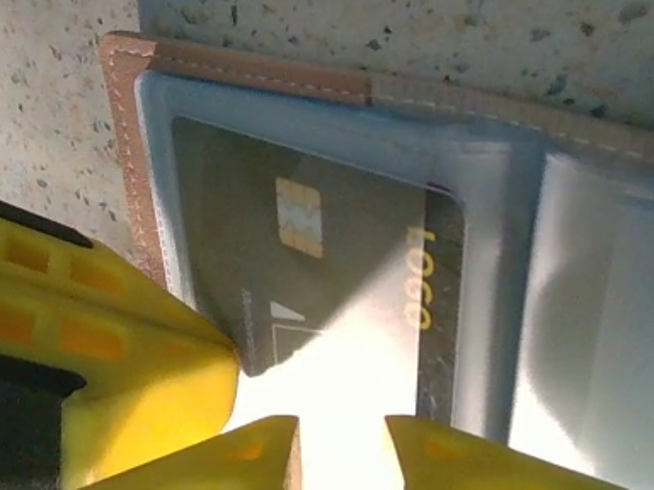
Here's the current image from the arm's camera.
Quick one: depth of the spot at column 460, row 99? Approximately 8 centimeters.
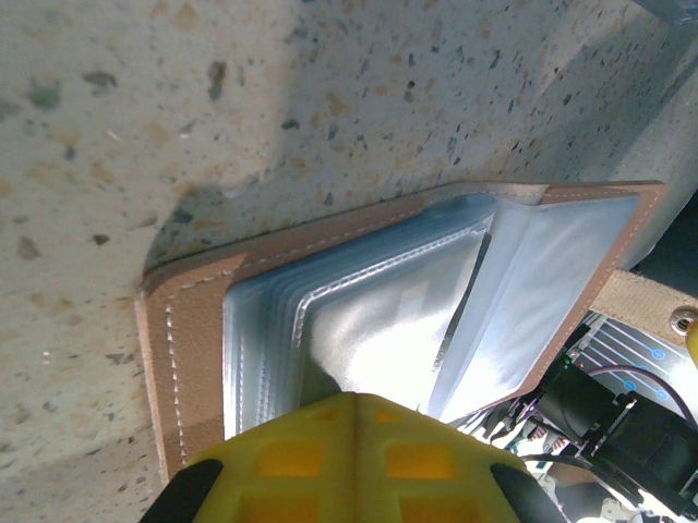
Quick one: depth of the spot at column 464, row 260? Approximately 10 centimeters.
